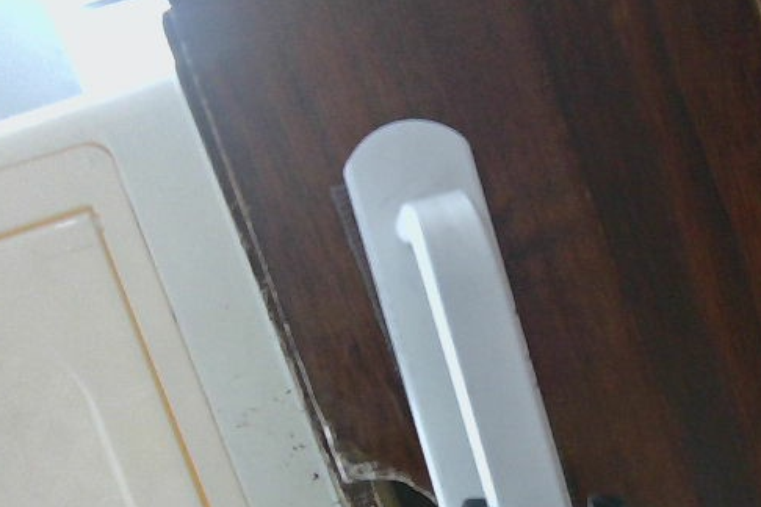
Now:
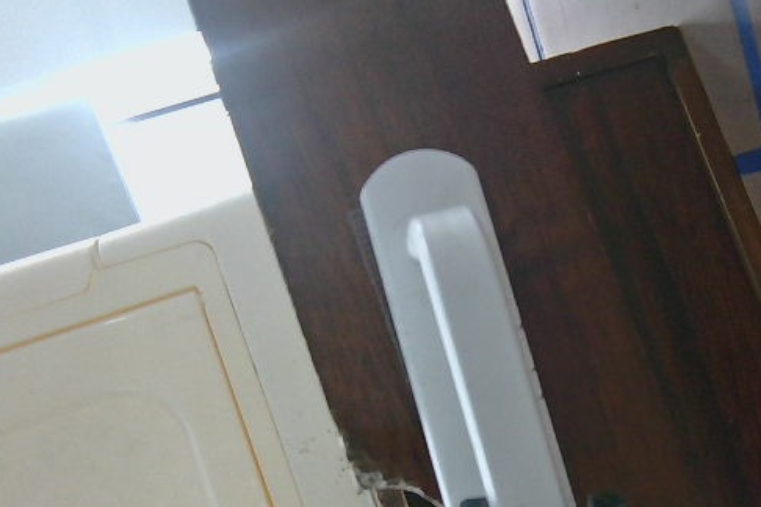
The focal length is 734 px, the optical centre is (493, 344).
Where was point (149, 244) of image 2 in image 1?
[24, 147]
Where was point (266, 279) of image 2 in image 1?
[187, 197]
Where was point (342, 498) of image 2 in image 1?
[293, 484]
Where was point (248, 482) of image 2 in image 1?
[170, 465]
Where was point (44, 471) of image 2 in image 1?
out of view
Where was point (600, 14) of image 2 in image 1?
out of view
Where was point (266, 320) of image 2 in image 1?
[189, 252]
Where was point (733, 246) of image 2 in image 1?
out of view
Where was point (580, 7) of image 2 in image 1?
out of view
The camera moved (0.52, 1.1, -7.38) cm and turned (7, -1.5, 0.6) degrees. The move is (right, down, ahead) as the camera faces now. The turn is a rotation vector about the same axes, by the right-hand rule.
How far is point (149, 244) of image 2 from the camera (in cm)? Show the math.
Match in image 1: (24, 147)
Lens distortion: small
Corrected for the turn = (24, 147) rotated by (-7, 1.5, -0.6) degrees = (60, 247)
Parallax in x = 60 - 149 = -89 px
Pixels from centre = 60 - 493 = -433 px
Depth = (focal length * move right - pixels from centre * move ahead) / parallax = (734 * 0.52 - (-433) * (-7.38)) / (-89) = (381.68 - 3195.54) / (-89) = -2813.86 / (-89) = 31.6 cm
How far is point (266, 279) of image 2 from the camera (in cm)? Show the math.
Match in image 1: (187, 197)
Lens distortion: small
Corrected for the turn = (187, 197) rotated by (-7, 1.5, -0.6) degrees = (213, 293)
Parallax in x = 213 - 266 = -53 px
Pixels from centre = 213 - 493 = -280 px
Depth = (focal length * move right - pixels from centre * move ahead) / parallax = (734 * 0.52 - (-280) * (-7.38)) / (-53) = (381.68 - 2066.4) / (-53) = -1684.72 / (-53) = 31.8 cm
